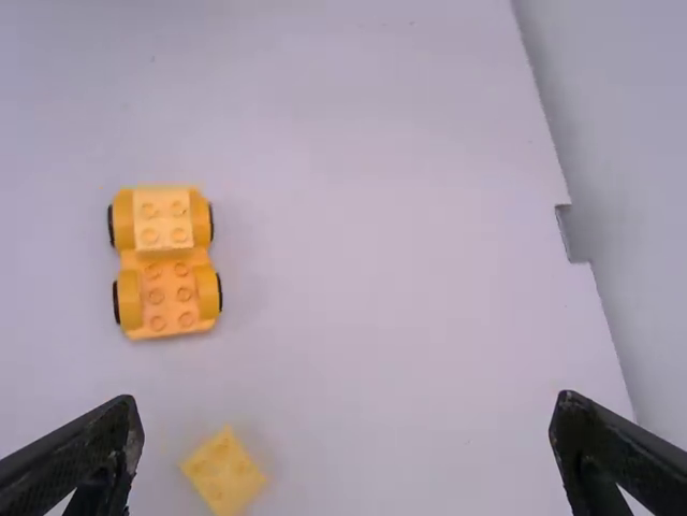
Operator: What's the depth of the yellow block seen at x=223, y=470 in this frame (m)?
Robot: roughly 0.24 m
Operator: Which of these is closer to the viewer: the surface at x=345, y=27 or the surface at x=116, y=54?
Robot: the surface at x=116, y=54
Operator: What's the distance from my viewpoint to the surface at x=283, y=63 (m)?
Robot: roughly 0.35 m
Operator: What depth would a depth sensor at the camera report for the surface at x=324, y=225 (m)?
Robot: roughly 0.33 m
Operator: Checking: how far is the surface at x=78, y=55 from my camera right now (m)?
Robot: roughly 0.29 m
Operator: Is the surface at x=43, y=387 at a shallower depth than the surface at x=25, y=88?
Robot: yes
Operator: I'm wondering how far the yellow block seen at x=223, y=470 is from the surface at x=116, y=54. Measure in m.
Robot: roughly 0.29 m
